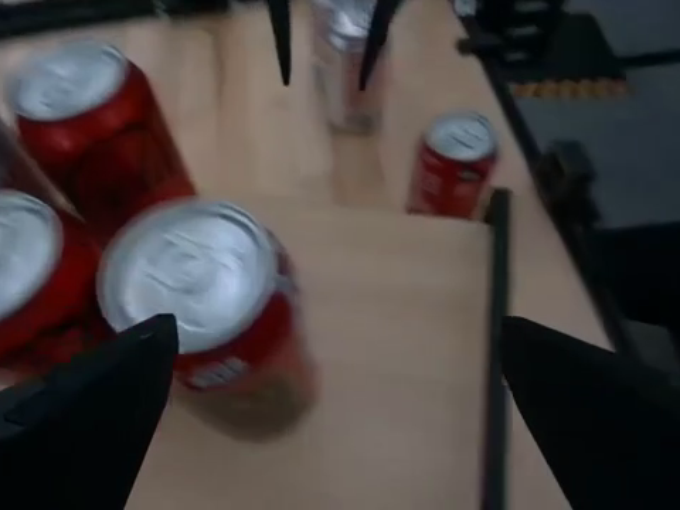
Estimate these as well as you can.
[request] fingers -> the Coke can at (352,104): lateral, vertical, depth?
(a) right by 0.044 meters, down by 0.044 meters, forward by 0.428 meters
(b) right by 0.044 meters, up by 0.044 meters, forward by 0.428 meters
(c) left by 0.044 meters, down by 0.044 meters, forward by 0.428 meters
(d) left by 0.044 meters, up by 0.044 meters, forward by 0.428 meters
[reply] (b)
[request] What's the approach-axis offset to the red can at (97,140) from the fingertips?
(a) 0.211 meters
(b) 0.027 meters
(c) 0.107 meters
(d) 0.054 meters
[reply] (c)
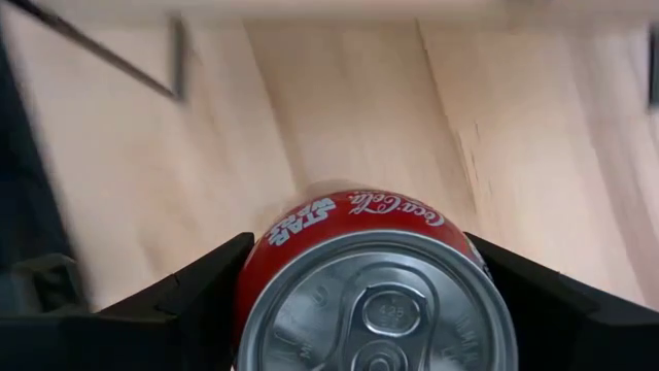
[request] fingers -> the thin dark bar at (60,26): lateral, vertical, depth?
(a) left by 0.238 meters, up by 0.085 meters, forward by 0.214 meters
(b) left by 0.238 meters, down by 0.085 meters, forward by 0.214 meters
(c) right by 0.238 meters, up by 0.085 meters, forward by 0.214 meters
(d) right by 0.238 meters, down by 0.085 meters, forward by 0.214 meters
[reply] (a)
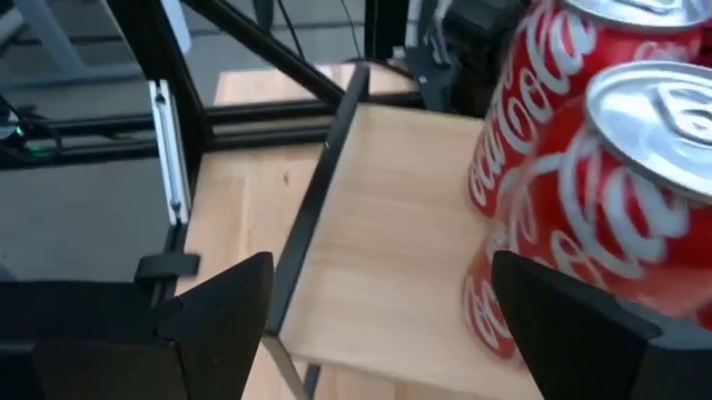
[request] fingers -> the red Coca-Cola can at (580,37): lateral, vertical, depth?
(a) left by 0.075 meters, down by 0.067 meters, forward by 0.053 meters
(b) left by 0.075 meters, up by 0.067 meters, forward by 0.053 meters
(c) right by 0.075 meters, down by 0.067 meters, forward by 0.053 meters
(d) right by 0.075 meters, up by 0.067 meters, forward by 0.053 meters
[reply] (d)
